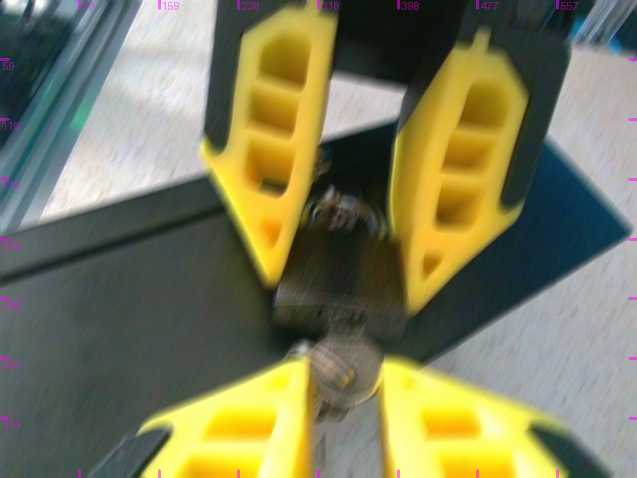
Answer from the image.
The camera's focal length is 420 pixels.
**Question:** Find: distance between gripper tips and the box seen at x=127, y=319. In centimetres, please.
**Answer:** About 6.4 cm from the box seen at x=127, y=319.

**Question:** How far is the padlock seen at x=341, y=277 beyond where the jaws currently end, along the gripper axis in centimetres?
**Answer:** Roughly 1.5 cm ahead of the tips.

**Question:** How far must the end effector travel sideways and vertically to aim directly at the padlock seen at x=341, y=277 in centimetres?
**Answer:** Jog 0.1 cm to the left and 1.8 cm up.

